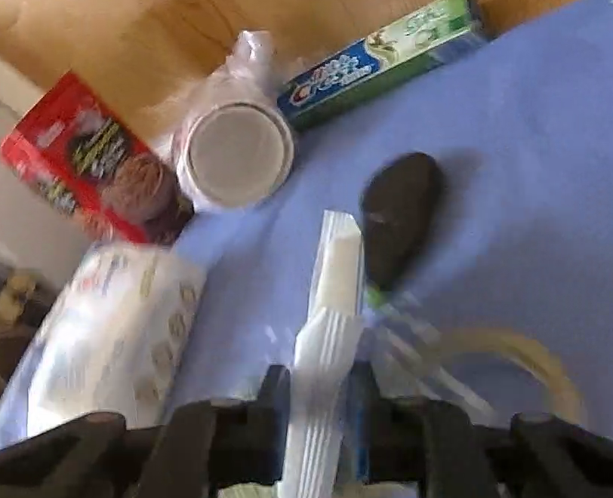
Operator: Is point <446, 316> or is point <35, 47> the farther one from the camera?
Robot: Point <35, 47>
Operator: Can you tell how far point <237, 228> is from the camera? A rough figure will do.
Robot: 397 mm
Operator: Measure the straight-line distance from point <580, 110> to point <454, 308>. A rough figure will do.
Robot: 107 mm
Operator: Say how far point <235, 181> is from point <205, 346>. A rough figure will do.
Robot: 163 mm
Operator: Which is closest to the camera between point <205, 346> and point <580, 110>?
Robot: Point <580, 110>
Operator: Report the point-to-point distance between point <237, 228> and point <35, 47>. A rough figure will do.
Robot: 418 mm
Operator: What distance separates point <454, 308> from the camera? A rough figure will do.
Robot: 205 mm
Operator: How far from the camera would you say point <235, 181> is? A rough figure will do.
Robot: 440 mm
